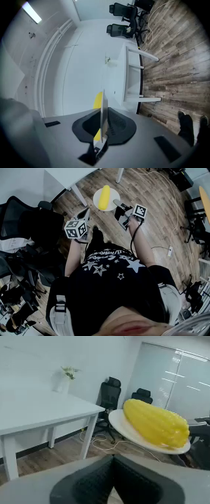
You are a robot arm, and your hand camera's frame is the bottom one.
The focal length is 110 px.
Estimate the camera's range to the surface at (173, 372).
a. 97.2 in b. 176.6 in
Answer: a.
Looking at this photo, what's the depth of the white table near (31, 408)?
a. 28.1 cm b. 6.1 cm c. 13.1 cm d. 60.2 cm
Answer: d.
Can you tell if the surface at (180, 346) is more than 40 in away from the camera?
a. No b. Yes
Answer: b.
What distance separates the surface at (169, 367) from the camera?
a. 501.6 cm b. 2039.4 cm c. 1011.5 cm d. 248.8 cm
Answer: d.
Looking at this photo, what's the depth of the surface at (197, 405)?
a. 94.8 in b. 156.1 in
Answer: a.
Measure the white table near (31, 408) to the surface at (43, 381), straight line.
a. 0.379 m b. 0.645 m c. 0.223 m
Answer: b.
